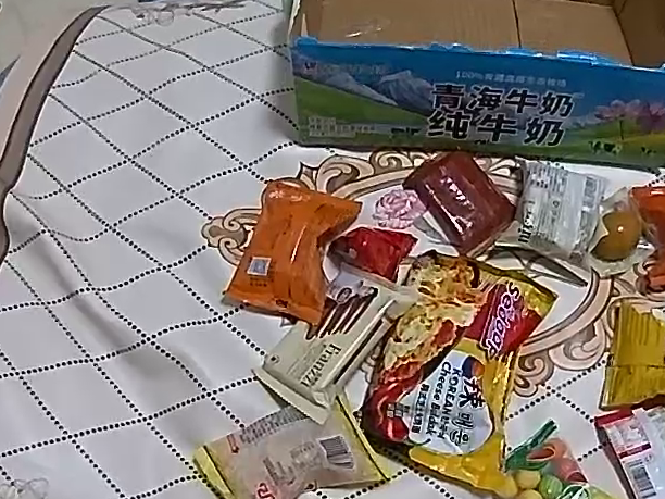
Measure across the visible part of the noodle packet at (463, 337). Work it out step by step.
Real size ≈ 15.7 cm
Edge pixels: (426, 469), (484, 263)
Size in pixels = √((484 − 426)² + (469 − 263)²) = 214 px
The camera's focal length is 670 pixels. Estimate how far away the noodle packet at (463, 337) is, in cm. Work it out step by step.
Distance = focal length × real size ÷ size in pixels = 670 × 15.7 ÷ 214 = 49.2 cm
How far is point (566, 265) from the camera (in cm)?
49.4
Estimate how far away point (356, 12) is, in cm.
62.2
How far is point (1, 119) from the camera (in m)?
0.513
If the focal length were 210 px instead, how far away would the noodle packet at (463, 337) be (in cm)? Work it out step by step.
Distance = focal length × real size ÷ size in pixels = 210 × 15.7 ÷ 214 = 15.4 cm
